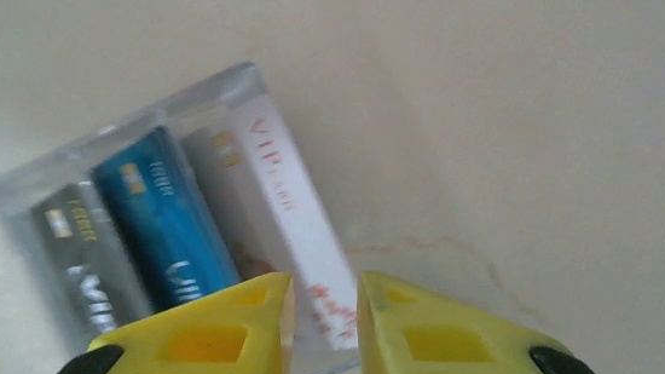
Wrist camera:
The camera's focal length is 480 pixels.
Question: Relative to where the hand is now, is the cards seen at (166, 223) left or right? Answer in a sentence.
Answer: Horizontally, the cards seen at (166, 223) are offset from the gripper to the left.

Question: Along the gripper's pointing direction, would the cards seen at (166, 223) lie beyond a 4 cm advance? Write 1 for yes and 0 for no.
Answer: 1

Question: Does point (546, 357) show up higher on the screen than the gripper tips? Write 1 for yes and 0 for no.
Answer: 0.

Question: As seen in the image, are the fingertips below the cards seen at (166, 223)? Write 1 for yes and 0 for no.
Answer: 1.

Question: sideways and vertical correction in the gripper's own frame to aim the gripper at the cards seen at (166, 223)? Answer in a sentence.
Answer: The sideways and vertical offset from the gripper's axis to the cards seen at (166, 223) is 5.4 cm to the left and 3.0 cm down.

